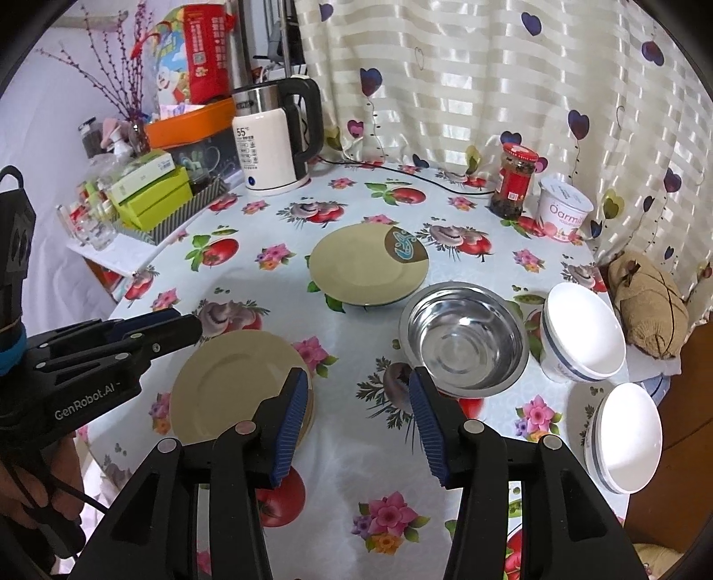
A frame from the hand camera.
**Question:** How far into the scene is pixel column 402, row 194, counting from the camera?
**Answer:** 0.483 m

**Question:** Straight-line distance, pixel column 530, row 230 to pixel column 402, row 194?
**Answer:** 0.251 m

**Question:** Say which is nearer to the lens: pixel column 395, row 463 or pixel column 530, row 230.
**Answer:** pixel column 395, row 463

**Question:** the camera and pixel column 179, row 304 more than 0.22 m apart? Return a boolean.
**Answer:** true

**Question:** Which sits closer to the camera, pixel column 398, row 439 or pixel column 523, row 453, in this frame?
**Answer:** pixel column 523, row 453

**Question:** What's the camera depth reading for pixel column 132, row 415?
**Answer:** 0.219 m

